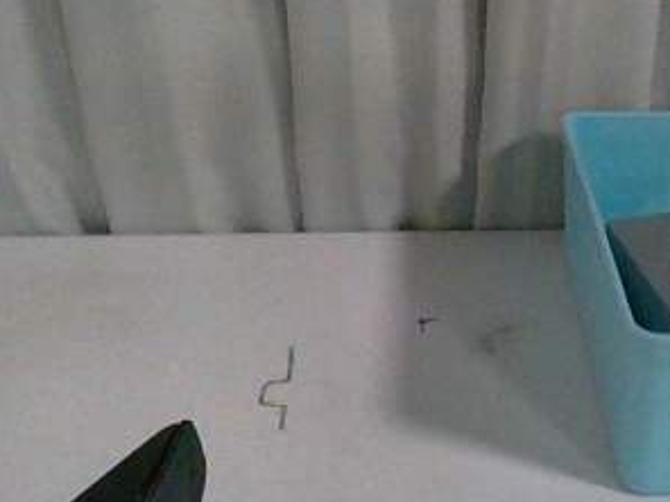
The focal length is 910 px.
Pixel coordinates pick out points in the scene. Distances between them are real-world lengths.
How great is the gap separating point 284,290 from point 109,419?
5.46 inches

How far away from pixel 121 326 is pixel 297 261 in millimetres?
121

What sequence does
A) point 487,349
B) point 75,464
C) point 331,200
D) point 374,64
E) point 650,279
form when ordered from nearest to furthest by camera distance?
point 650,279 → point 75,464 → point 487,349 → point 374,64 → point 331,200

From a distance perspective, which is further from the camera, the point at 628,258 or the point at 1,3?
the point at 1,3

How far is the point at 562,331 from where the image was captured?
20.87 inches

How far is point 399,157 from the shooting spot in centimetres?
60.9

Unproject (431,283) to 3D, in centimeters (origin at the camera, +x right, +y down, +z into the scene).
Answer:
(6.3, 2.1, 58.2)

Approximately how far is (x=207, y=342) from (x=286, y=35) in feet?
0.632

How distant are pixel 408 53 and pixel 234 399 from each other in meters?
0.234

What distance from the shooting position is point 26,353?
552mm

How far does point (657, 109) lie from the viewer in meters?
0.580

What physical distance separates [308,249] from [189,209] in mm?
88

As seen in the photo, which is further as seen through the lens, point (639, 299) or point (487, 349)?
point (487, 349)

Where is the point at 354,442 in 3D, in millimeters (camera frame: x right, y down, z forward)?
(11, 98, 466)

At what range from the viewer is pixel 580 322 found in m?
0.535

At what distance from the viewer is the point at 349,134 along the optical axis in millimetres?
595

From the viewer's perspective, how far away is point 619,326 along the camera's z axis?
0.387 meters

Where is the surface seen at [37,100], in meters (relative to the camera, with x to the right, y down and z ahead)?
(-0.186, -0.096, 0.604)

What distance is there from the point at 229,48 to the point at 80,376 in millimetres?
213

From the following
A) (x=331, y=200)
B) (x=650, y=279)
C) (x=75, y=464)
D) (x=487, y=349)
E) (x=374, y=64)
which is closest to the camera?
(x=650, y=279)

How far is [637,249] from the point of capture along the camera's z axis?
448mm

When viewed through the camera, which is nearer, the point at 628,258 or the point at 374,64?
the point at 628,258

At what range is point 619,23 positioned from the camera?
0.530 m
